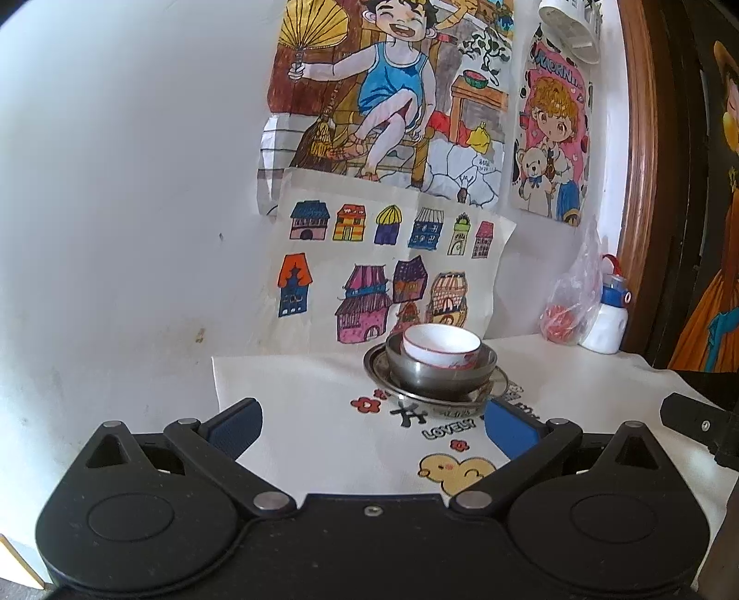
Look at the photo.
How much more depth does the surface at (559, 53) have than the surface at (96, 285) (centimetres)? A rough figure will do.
16
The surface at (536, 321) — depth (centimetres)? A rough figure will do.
66
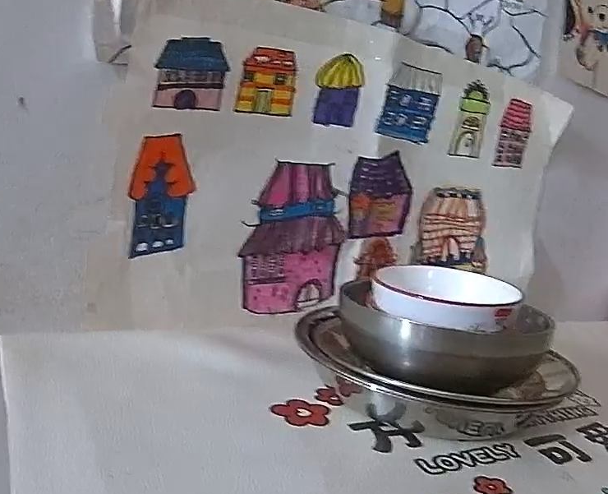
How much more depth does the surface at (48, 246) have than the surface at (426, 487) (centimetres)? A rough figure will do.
11
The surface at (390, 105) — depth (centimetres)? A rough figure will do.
45
